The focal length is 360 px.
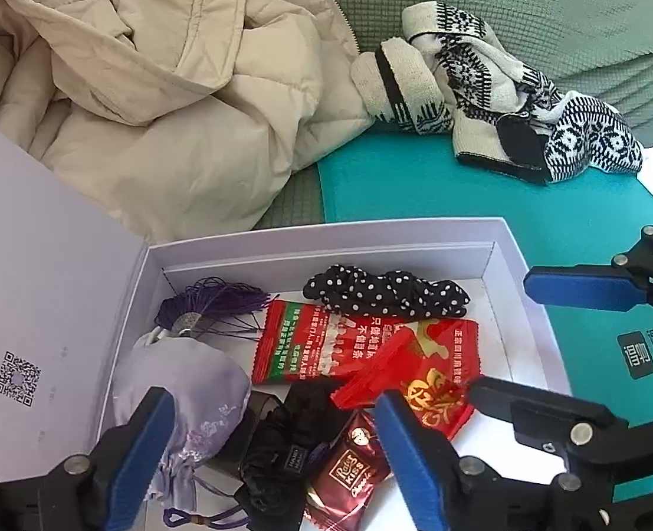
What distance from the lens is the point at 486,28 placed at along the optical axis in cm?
37.4

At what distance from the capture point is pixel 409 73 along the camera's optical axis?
0.344 m

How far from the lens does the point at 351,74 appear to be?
0.378 meters

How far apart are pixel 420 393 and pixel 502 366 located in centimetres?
9.8

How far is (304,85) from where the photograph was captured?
1.009ft

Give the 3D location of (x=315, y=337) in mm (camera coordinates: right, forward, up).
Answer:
(-7, 241, -48)

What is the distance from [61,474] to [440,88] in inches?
20.38

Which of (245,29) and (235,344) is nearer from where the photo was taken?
(235,344)

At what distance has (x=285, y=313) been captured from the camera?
26.2cm

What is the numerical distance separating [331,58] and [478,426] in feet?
1.309

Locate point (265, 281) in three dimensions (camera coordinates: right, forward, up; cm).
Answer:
(-4.6, 26.8, -1.2)

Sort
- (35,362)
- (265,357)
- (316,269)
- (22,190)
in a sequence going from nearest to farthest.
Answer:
(35,362)
(22,190)
(265,357)
(316,269)

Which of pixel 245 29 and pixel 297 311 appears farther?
pixel 245 29

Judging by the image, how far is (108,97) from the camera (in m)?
0.205

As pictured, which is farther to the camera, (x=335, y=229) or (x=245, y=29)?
(x=245, y=29)

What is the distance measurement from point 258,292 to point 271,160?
4.67 inches

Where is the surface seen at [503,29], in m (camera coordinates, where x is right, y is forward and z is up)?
(0.277, 0.411, 0.353)

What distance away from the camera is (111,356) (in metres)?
0.179

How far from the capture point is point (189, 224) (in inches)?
10.73

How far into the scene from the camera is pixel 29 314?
140mm

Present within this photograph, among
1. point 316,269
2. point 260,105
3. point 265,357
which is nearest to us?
point 265,357

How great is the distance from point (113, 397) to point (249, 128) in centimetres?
23.4
